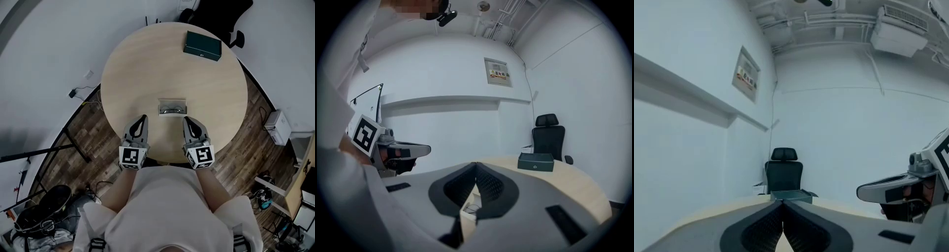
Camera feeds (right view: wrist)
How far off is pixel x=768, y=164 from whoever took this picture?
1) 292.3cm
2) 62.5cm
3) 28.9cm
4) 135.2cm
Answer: 4
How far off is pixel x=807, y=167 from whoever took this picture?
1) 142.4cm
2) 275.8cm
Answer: 1
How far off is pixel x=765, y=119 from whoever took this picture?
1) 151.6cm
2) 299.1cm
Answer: 1
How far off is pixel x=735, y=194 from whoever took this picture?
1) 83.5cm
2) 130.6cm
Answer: 1
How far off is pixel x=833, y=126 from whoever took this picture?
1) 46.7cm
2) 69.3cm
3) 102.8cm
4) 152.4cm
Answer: 4
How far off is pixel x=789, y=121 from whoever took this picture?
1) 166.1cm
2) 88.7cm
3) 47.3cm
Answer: 1
